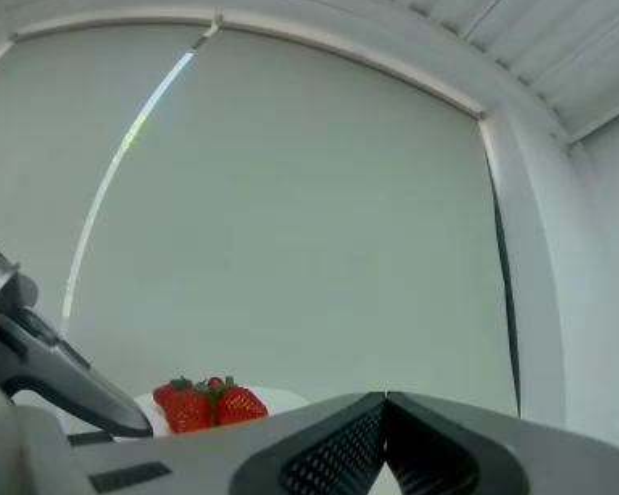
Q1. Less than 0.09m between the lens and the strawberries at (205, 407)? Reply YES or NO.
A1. NO

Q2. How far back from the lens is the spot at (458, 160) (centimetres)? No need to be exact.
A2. Around 112cm

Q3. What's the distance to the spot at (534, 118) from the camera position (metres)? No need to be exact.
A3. Around 1.22m

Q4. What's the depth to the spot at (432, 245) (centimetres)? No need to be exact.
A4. Around 89cm

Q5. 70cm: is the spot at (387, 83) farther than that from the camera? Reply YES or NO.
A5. YES

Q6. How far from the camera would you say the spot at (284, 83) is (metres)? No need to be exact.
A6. Around 1.06m

